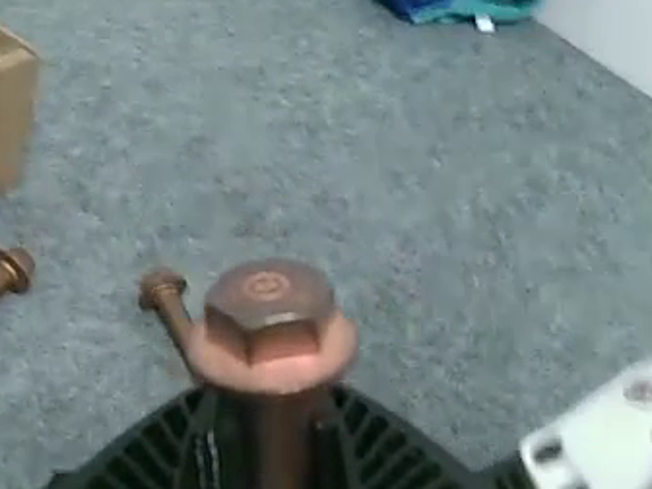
sensor-to-point at (99,233) distance: 33.3 centimetres
the long copper-coloured metal bolt near (274,453) observed depth: 11.9 centimetres
distance from camera to the point at (229,6): 49.1 centimetres
